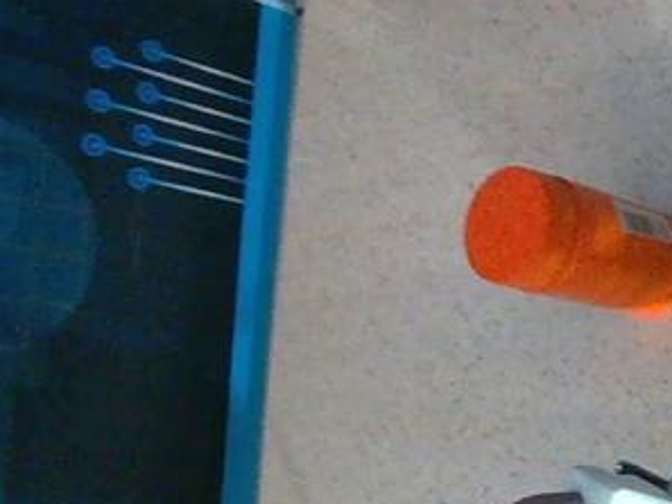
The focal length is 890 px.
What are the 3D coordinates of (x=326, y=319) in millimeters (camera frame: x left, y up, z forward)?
(5, -51, 665)

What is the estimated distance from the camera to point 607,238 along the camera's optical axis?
14.39 inches

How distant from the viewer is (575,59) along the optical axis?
1.639 ft

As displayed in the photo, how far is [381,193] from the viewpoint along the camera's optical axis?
63.4cm

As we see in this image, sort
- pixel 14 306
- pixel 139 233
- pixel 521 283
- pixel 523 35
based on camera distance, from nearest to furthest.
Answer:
pixel 521 283 → pixel 523 35 → pixel 14 306 → pixel 139 233

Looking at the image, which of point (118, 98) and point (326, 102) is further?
point (118, 98)

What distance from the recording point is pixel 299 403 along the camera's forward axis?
0.675 metres

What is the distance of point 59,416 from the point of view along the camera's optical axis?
2.317 ft

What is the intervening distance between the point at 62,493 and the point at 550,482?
1.331 feet

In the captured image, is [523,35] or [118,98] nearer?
[523,35]

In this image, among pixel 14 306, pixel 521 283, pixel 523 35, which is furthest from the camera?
pixel 14 306

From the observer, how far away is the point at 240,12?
846 mm

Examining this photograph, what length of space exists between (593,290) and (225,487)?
1.589 ft

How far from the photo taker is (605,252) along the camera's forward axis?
1.199 ft

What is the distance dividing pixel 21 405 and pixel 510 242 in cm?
46.3

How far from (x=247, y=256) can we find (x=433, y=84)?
273 millimetres

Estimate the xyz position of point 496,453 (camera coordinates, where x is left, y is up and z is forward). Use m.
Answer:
(-0.092, -0.116, 0.496)

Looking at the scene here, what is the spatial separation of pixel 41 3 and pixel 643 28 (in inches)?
19.05

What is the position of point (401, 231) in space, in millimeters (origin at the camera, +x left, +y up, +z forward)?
(-46, 13, 606)

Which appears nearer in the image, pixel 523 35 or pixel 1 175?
pixel 523 35

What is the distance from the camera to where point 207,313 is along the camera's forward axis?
0.788 metres

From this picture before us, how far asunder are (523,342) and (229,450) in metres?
0.364

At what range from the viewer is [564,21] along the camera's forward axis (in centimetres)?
51.2
